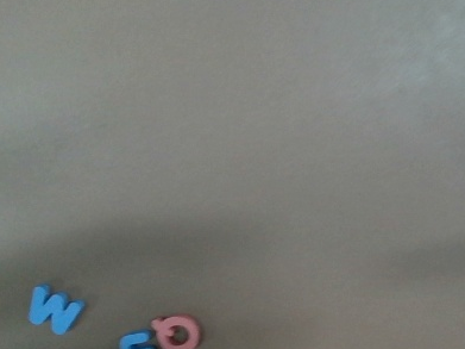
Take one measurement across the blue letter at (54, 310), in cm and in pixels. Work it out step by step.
Physical size: about 3.7 cm
Endpoints: (31, 300), (74, 320)
Size in pixels = sqrt((74 - 31)^2 + (320 - 300)^2) = 47 px
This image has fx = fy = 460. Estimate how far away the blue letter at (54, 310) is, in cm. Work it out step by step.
Depth = focal length * physical size / size in pixels = 460 * 3.7 / 47 = 36.2 cm
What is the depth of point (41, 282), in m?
0.365
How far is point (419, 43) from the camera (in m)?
0.326
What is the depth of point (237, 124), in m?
0.339
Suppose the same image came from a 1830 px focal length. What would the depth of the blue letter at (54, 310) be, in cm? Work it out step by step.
Depth = focal length * physical size / size in pixels = 1830 * 3.7 / 47 = 144.1 cm
